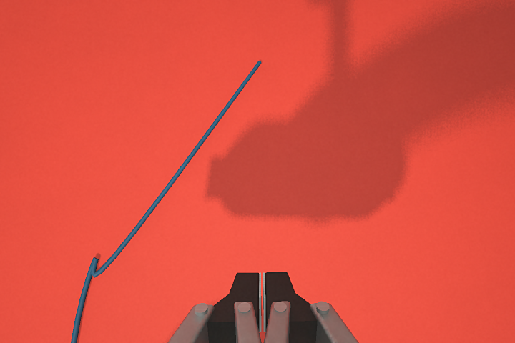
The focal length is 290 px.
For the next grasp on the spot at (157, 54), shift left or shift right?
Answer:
Left
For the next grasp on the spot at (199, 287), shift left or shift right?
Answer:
Left
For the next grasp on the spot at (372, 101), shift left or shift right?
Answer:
Right
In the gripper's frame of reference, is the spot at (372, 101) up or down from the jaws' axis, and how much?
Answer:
Up by 7.0 cm
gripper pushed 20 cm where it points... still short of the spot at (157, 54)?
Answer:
No
